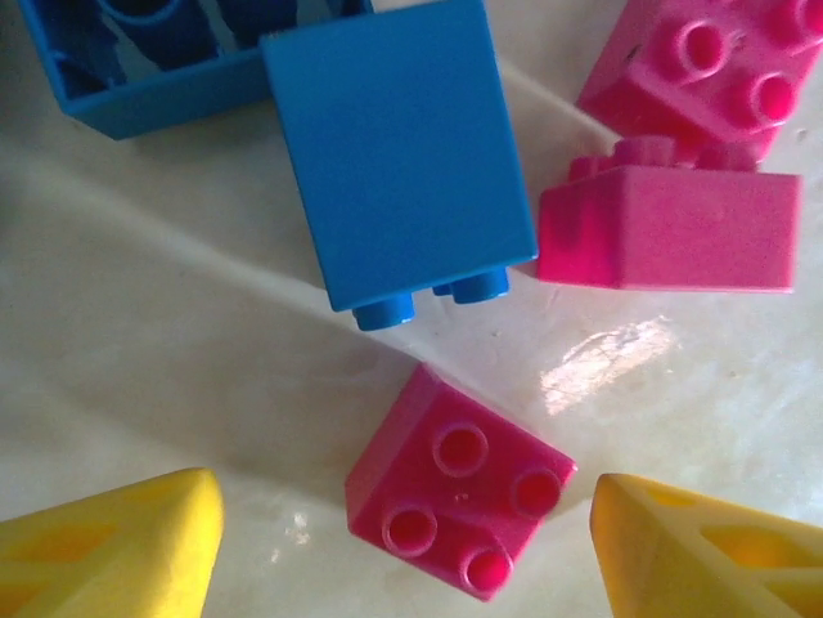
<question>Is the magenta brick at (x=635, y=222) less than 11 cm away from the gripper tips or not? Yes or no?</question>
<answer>yes</answer>
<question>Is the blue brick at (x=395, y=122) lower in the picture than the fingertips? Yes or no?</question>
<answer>No.</answer>
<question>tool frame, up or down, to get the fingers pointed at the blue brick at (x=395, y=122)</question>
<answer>For pointing at the blue brick at (x=395, y=122), the required vertical shift in the gripper's frame is up.</answer>
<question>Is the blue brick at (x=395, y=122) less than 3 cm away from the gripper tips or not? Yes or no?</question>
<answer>no</answer>
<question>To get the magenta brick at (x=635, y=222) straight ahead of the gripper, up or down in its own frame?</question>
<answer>To aim directly at the magenta brick at (x=635, y=222), the end effector must shift, in its own frame, up.</answer>
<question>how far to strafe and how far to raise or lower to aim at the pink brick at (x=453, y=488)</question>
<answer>0.8 cm to the right and 0.6 cm up should do it.</answer>
